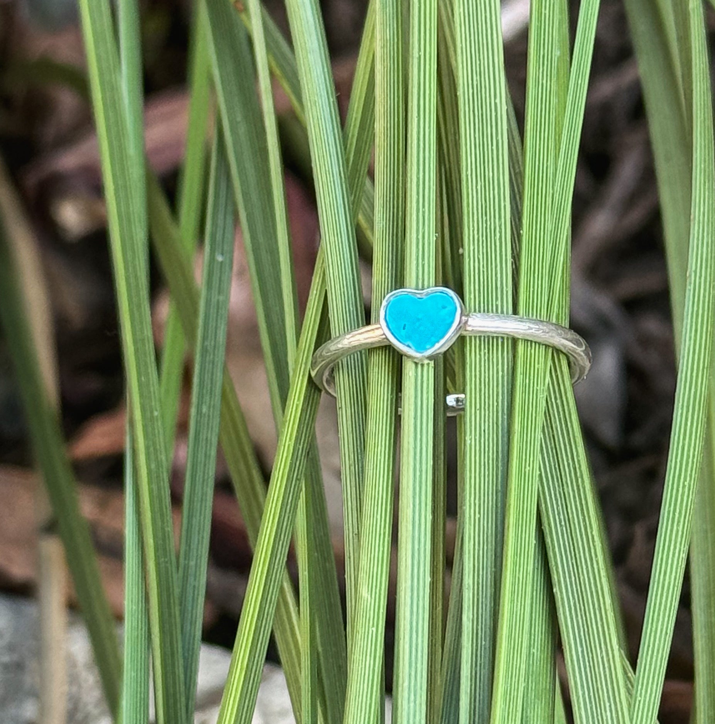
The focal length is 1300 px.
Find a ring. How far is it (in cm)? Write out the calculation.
Position in the image: (438, 332)
Opposite edges: (316, 350), (577, 334)
Size in the image = √((577 - 316)² + (350 - 334)²) = 261 px
True size ≈ 1.8 cm
Distance from the camera = focal length × true size / size in the image = 1300 × 1.8 / 261 = 9.0 cm
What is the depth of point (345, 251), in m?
0.096
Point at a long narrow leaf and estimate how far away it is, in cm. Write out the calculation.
Position in the image: (205, 413)
Opposite edges: (188, 708), (222, 139)
Size in the image = √((222 - 188)² + (708 - 139)²) = 570 px
True size ≈ 5.0 cm
Distance from the camera = focal length × true size / size in the image = 1300 × 5.0 / 570 = 11.4 cm
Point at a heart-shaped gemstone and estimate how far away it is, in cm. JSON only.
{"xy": [421, 320], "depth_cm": 8.9}
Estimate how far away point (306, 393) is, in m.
0.099
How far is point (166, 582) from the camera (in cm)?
10.4
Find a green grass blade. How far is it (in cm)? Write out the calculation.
Position in the image: (136, 355)
Opposite edges: (100, 5), (177, 719)
Size in the image = √((177 - 100)² + (719 - 5)²) = 718 px
True size ≈ 5.7 cm
Distance from the camera = focal length × true size / size in the image = 1300 × 5.7 / 718 = 10.3 cm
